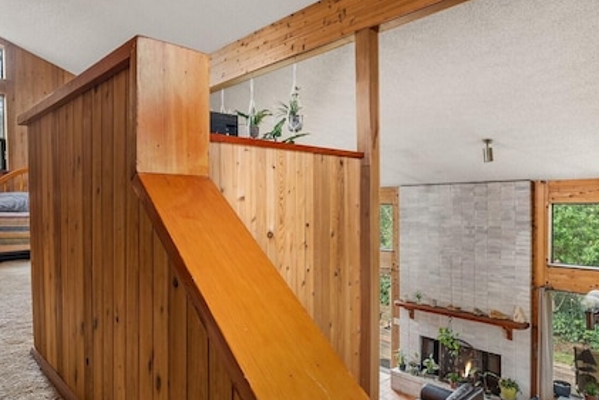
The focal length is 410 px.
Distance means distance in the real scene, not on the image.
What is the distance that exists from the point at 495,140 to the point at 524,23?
2190mm

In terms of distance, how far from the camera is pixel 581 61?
10.2 feet

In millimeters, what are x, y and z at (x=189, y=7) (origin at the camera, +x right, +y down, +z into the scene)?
(-942, -1641, 3602)

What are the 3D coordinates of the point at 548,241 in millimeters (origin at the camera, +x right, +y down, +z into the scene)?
(3774, 636, 6275)

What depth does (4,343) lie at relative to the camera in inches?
73.7

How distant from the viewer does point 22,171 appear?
491 cm

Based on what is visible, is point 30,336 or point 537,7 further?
point 537,7

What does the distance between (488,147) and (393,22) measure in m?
2.52

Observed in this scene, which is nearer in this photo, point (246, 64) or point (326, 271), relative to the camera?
point (326, 271)

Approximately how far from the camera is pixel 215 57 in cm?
439

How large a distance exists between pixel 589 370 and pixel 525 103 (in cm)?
480

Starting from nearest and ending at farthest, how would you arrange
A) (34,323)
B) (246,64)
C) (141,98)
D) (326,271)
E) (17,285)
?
(141,98) < (34,323) < (326,271) < (17,285) < (246,64)

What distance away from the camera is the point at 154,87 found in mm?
928

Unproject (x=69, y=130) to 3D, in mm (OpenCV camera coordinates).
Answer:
(-766, -229, 1374)

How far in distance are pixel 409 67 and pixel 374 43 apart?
0.88 m

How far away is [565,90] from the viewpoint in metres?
3.51

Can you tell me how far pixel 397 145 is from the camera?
5.63 meters

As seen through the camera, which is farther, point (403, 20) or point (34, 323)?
point (403, 20)

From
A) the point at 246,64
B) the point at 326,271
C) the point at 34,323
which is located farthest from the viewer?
the point at 246,64

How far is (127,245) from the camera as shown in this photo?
1032 mm

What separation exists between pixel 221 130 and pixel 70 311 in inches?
58.0

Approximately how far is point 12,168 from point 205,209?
5.93 metres

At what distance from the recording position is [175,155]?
38.3 inches
